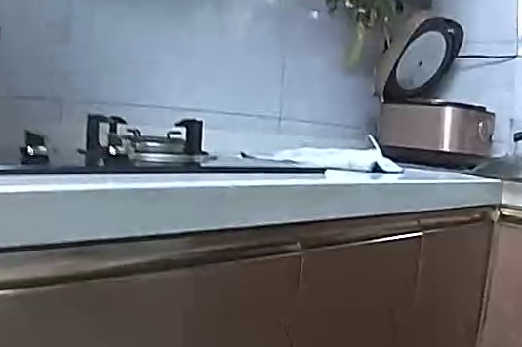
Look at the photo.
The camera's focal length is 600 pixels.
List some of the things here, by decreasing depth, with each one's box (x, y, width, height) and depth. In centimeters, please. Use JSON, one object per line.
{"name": "metal pot lid", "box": [380, 13, 83, 89], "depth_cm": 159.2}
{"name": "rice cooker", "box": [376, 12, 120, 155], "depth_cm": 152.5}

